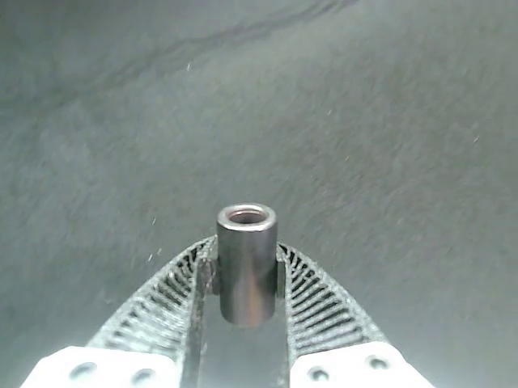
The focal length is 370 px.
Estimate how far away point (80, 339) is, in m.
0.177
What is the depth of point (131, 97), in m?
0.231
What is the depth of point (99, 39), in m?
0.243
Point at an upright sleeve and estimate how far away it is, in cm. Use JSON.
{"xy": [247, 243], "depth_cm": 11.3}
